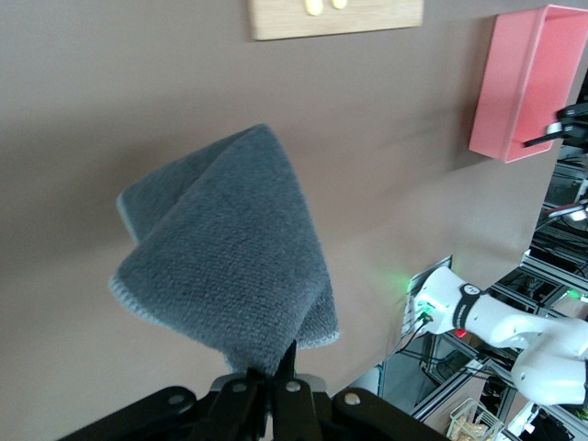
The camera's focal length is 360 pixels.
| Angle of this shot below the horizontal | 47 degrees |
